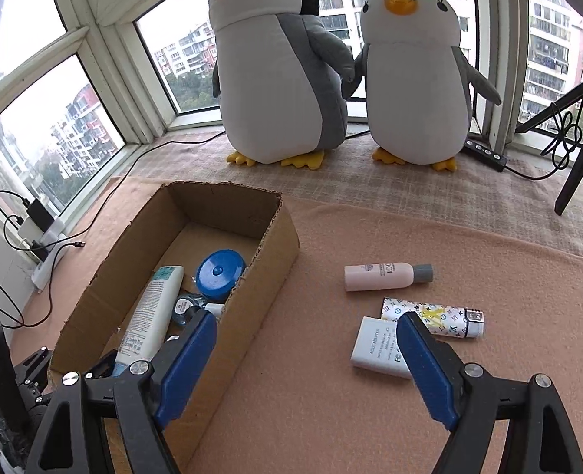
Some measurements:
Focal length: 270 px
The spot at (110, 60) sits 406 mm from the camera.
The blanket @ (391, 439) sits 131 mm from the camera.
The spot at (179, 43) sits 417 mm from the camera.
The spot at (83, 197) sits 480 mm from the camera.
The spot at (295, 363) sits 186 mm from the camera.
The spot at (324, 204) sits 280 mm from the camera.
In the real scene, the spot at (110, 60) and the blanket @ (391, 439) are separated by 776 mm, point to point.
